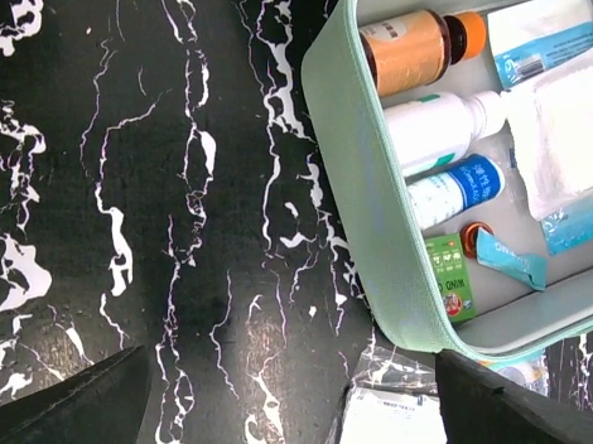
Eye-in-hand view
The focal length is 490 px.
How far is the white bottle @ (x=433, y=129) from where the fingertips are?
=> That's about 206 millimeters.
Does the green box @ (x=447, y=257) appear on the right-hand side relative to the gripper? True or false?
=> True.
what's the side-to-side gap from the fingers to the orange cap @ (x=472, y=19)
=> About 113 millimeters to the right, I think.
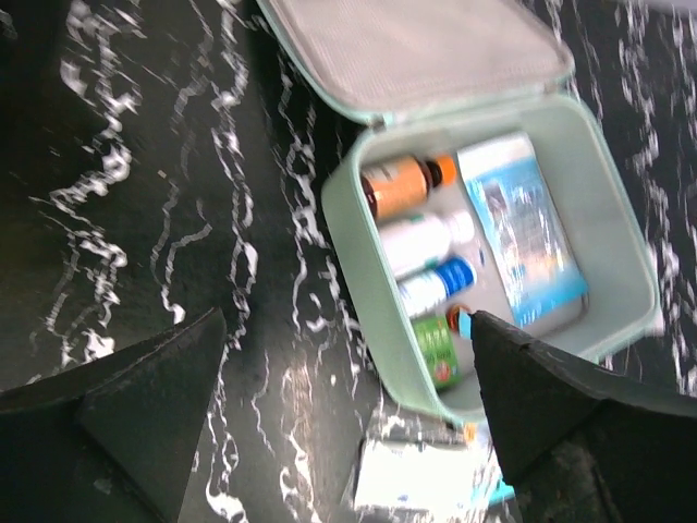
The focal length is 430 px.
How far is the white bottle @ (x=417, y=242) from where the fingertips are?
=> That's about 208 millimeters.
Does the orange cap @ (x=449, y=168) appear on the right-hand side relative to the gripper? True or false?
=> True.
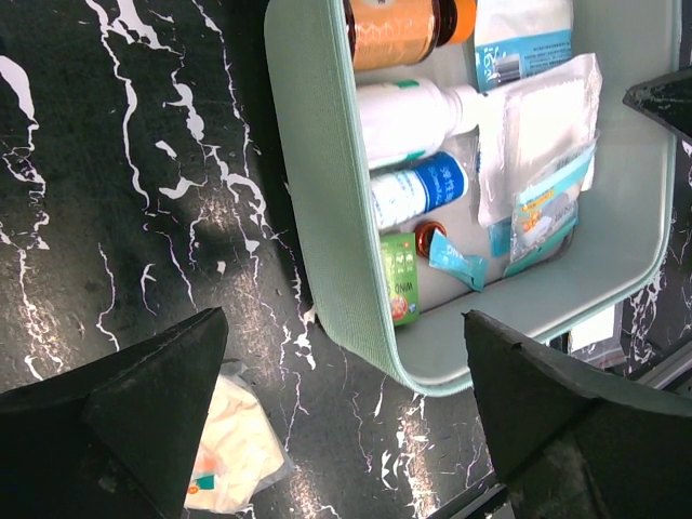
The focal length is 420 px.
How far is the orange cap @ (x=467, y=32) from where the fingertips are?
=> That's about 196 millimeters.
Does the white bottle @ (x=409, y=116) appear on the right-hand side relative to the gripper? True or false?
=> True.
